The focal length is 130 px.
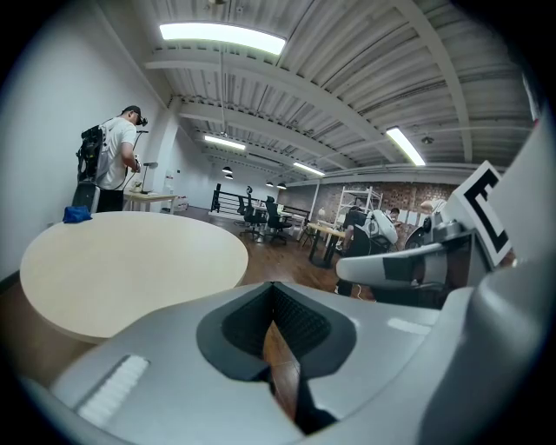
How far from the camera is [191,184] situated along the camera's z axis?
4392 mm

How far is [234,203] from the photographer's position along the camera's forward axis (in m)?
4.727

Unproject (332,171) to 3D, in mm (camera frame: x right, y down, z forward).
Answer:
(2086, -1791, 4363)

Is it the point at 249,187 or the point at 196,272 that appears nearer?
the point at 196,272

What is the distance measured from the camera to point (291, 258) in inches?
97.14

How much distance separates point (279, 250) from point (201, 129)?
4428mm

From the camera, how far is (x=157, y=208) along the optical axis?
238.7cm

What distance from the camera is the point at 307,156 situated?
169.08 inches

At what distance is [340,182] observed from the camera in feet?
13.950

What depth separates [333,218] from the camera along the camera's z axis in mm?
4311

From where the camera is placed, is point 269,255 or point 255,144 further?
point 255,144

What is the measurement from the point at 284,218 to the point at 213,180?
3136 mm

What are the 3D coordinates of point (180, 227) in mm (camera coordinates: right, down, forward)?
(-550, 37, 666)

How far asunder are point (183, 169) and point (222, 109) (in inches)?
109.13

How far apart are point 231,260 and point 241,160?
4.862 meters

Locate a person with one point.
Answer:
(112, 165)

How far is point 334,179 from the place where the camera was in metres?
4.534

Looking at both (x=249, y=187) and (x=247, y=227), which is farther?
(x=247, y=227)
